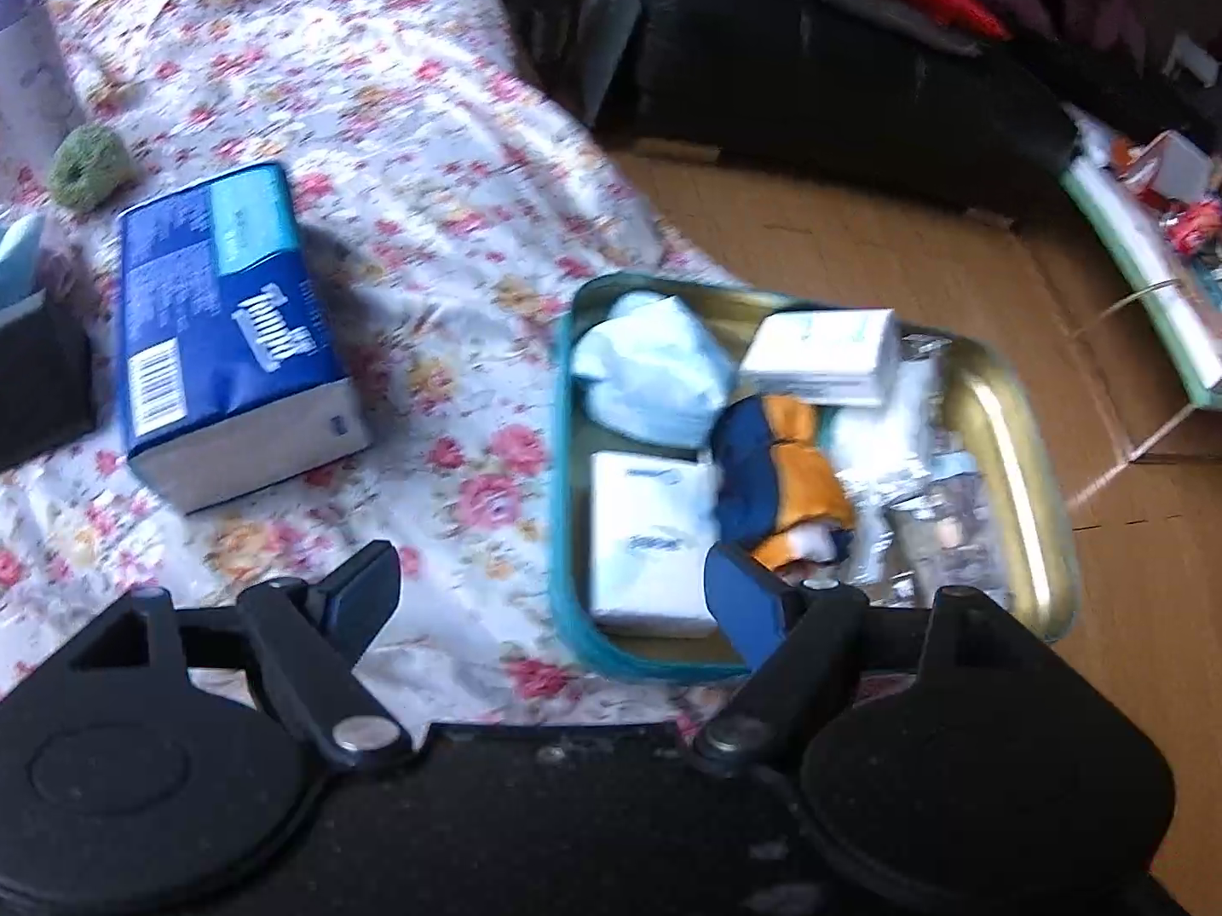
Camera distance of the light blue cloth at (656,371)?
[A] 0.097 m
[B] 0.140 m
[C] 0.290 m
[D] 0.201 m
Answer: C
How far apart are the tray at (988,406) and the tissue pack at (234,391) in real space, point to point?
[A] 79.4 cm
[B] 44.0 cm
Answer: B
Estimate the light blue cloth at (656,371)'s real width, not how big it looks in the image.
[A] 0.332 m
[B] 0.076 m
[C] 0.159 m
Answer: B
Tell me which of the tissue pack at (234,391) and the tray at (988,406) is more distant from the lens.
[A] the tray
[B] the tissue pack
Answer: A
